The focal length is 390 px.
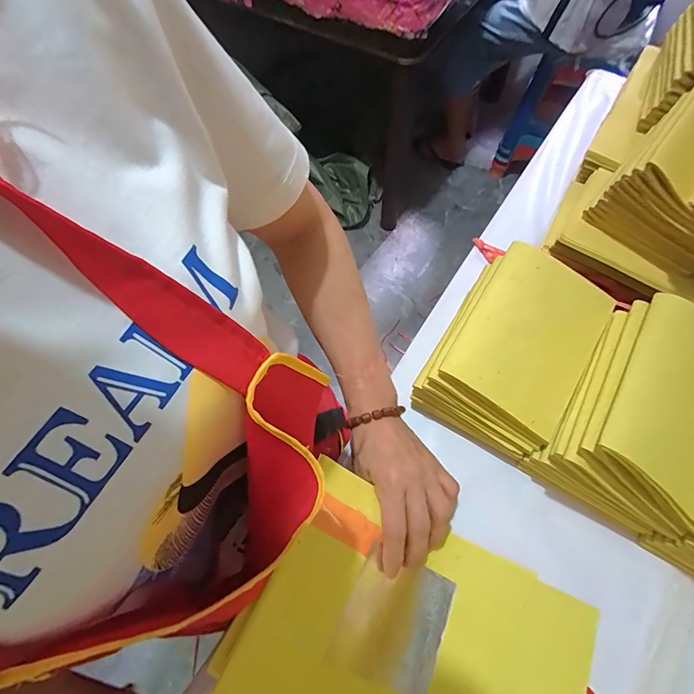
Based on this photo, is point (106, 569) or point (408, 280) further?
point (408, 280)

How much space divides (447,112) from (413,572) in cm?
170.1

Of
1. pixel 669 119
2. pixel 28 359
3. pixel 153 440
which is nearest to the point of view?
pixel 28 359

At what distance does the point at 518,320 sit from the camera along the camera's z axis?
0.368 metres

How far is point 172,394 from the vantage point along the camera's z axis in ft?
0.517

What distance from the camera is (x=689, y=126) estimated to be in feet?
1.387

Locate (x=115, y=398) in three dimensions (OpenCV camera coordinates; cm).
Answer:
(-8.7, 1.9, 14.7)

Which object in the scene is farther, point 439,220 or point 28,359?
point 439,220

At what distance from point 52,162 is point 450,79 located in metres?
1.707

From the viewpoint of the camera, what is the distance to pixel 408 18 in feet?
3.137

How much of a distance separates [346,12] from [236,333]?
3.991ft

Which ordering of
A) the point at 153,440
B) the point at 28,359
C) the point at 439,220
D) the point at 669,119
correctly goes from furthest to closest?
the point at 439,220, the point at 669,119, the point at 153,440, the point at 28,359

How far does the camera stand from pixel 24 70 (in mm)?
134

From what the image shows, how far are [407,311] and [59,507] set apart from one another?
4.900 feet

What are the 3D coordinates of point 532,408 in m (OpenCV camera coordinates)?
(0.162, 0.054, 0.340)

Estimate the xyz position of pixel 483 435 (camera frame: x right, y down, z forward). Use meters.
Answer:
(0.131, 0.085, 0.374)

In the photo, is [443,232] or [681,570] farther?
[443,232]

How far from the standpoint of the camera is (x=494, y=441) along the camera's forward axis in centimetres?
37.1

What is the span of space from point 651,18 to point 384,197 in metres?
0.990

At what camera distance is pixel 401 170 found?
1626mm

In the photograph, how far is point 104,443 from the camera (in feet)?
0.471

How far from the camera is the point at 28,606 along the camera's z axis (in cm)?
13.1

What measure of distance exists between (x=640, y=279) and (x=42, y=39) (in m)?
0.487
